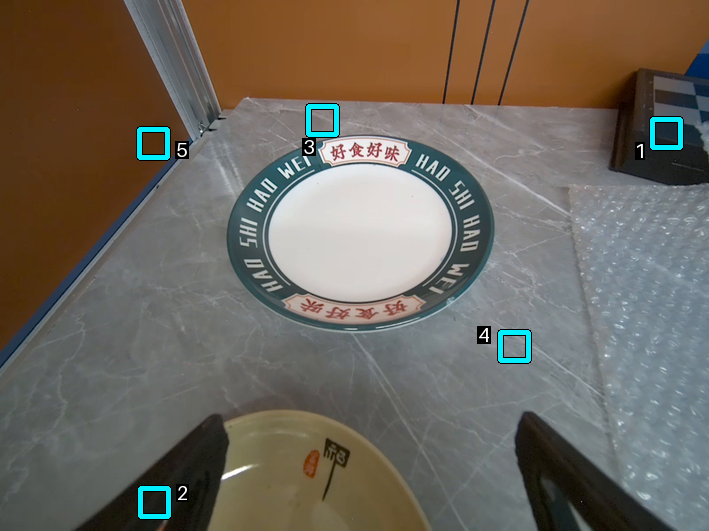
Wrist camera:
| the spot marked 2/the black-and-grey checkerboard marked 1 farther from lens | black-and-grey checkerboard marked 1 |
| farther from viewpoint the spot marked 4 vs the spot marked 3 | spot marked 3 |
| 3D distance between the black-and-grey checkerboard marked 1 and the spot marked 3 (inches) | 13.6 |
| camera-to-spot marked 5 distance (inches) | 14.7 |
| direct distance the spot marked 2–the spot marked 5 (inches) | 16.1 |
